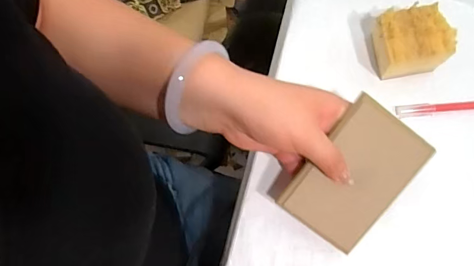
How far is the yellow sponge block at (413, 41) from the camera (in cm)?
39.1
